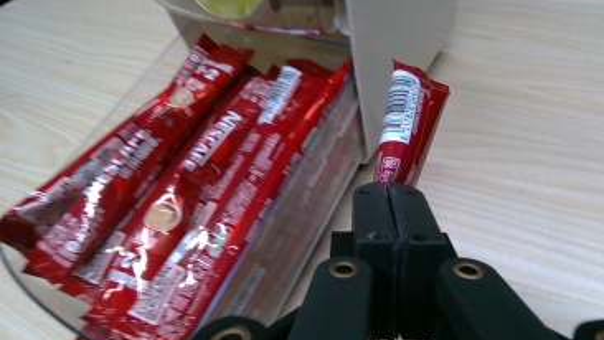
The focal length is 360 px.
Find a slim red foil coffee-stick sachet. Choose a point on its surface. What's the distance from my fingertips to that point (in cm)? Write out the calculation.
Where the fingertips would meet: at (377, 212), depth ≈ 11.2 cm
Slim red foil coffee-stick sachet: at (68, 245), depth ≈ 15.5 cm
Ahead = object depth − fingertip depth = 15.5 − 11.2 = 4.3 cm
Right of the fingertips ≈ -13.1 cm
Down from the fingertips ≈ 1.8 cm
Total distance = √(ahead² + right² + down²) = √(4.3² + (-13.1)² + 1.8²) = 13.9 cm
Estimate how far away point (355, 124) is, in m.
0.191
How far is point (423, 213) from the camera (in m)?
0.088
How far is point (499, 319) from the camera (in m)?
0.057
